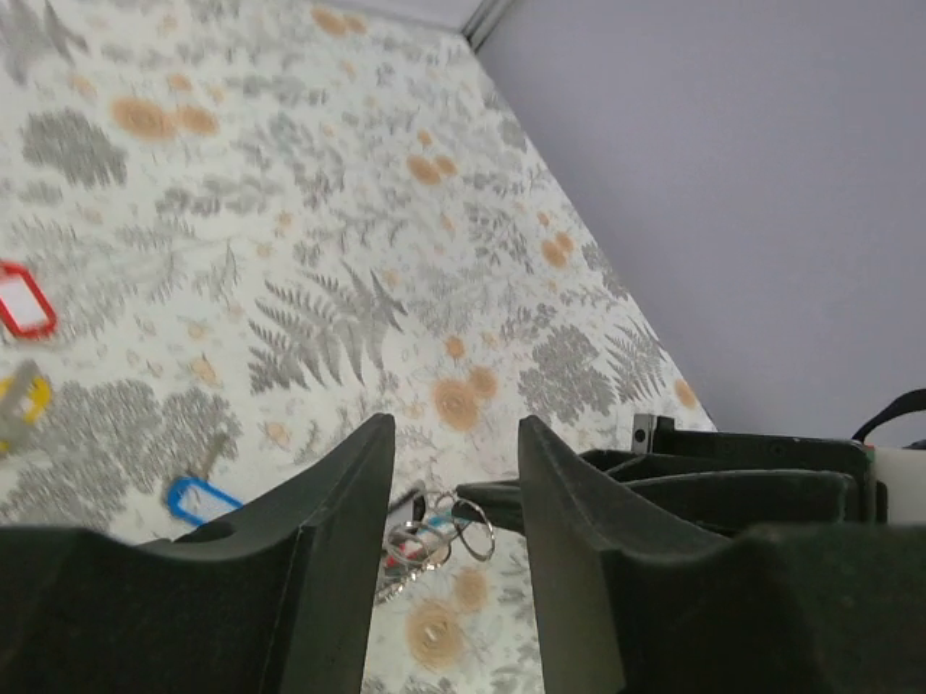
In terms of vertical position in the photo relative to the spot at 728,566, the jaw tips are further up.
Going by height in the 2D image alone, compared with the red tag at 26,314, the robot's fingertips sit lower.
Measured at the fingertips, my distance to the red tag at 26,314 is 276 millimetres.
